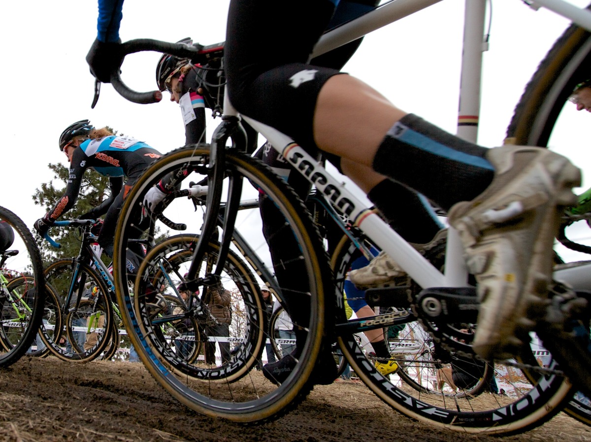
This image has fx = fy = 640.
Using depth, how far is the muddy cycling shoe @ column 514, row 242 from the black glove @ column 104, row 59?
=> I'd say 867 mm.
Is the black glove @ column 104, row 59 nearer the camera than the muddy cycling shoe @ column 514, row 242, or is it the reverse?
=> The muddy cycling shoe, it seems.
